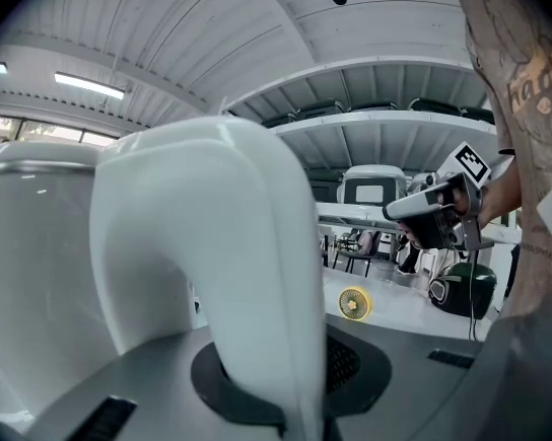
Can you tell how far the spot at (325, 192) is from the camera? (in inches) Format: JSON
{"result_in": 31.6}
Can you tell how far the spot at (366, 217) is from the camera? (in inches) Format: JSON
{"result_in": 19.9}
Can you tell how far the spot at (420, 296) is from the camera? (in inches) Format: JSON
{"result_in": 23.0}
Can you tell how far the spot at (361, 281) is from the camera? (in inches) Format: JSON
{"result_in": 35.5}
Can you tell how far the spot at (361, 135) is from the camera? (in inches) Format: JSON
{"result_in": 26.8}
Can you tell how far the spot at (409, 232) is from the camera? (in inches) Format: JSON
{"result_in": 8.1}
